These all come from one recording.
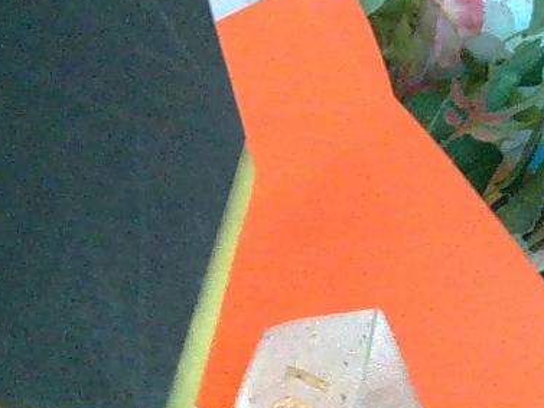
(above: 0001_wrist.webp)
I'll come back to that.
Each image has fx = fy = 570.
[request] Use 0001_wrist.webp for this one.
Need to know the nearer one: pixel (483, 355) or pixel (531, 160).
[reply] pixel (483, 355)
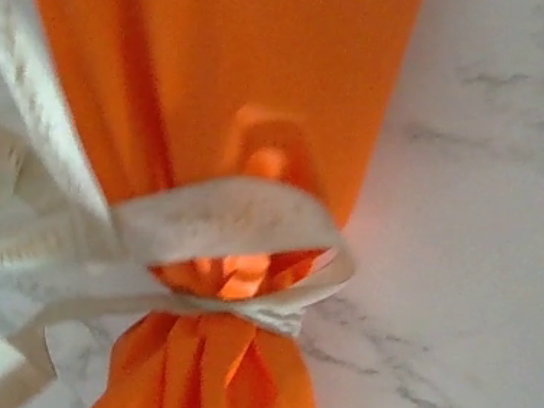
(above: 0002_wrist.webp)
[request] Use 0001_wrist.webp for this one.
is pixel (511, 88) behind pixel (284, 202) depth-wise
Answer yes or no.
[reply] Yes
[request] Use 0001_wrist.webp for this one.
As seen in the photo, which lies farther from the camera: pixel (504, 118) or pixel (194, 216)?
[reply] pixel (504, 118)
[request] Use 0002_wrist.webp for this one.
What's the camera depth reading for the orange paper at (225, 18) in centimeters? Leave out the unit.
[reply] 17.5
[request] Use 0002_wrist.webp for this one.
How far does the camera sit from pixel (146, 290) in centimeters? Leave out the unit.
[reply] 22.8
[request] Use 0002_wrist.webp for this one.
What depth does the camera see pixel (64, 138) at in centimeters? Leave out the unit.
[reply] 18.1
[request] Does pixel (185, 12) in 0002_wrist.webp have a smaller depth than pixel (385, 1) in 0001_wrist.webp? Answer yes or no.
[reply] Yes
